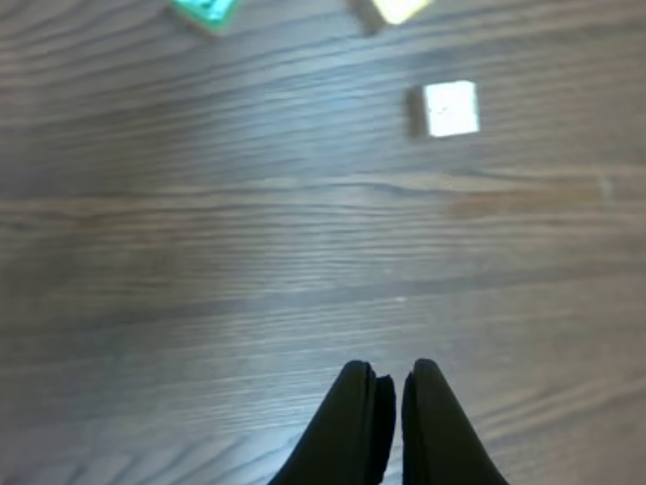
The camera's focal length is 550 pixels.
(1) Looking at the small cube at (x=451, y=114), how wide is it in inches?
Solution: 1.3
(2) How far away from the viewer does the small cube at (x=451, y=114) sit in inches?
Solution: 13.1
